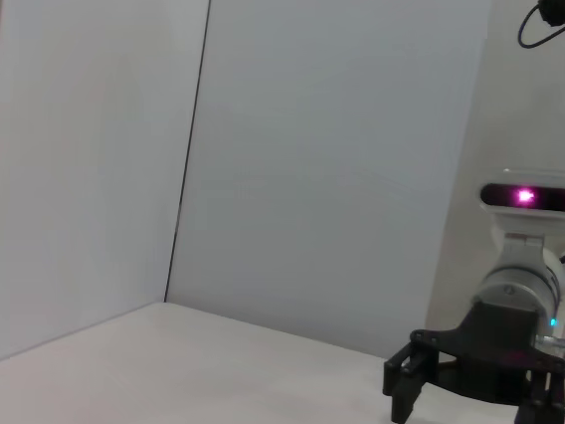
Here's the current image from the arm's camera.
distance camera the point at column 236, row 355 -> The point at column 236, row 355 sits about 29.6in away.
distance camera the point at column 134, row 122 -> The point at column 134, row 122 sits about 29.3in away.
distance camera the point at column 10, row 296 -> The point at column 10, row 296 sits about 23.4in away.
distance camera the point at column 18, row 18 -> The point at column 18, row 18 sits about 20.9in away.
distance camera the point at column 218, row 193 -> The point at column 218, row 193 sits about 35.2in away.
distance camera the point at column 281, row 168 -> The point at column 281, row 168 sits about 34.5in away.
